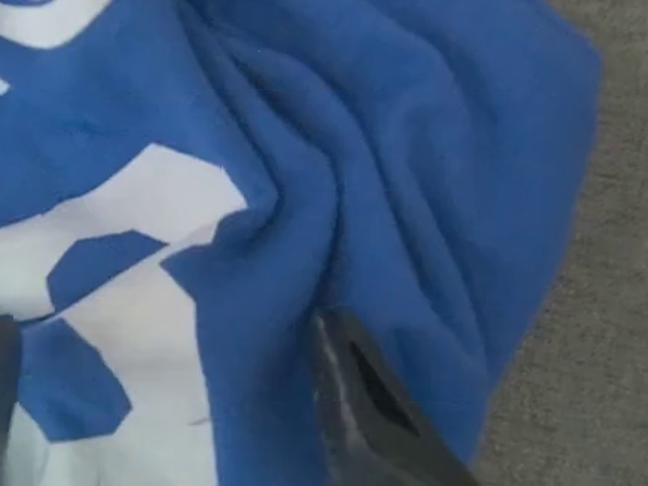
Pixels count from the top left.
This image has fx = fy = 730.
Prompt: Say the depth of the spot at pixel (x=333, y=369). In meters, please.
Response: 0.100 meters

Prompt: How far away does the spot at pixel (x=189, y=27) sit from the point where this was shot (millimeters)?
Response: 137 millimeters

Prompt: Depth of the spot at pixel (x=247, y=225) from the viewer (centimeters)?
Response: 12.7 centimeters

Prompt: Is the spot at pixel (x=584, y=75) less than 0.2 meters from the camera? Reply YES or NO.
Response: YES

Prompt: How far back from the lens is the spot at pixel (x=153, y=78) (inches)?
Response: 5.1 inches

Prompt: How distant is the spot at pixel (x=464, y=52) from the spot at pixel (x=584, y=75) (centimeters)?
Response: 2.1 centimeters

